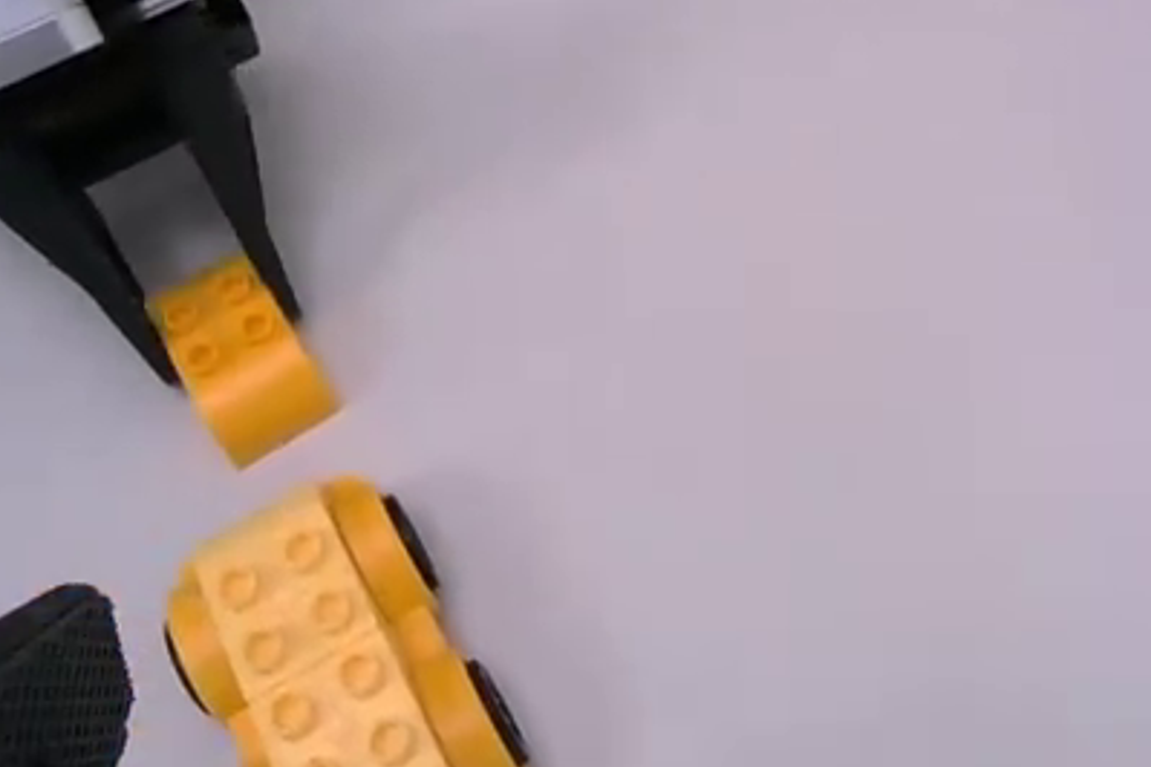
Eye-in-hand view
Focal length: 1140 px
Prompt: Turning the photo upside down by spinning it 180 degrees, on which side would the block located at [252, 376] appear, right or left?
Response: Right.

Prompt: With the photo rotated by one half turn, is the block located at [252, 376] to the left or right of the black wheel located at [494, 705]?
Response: Right.

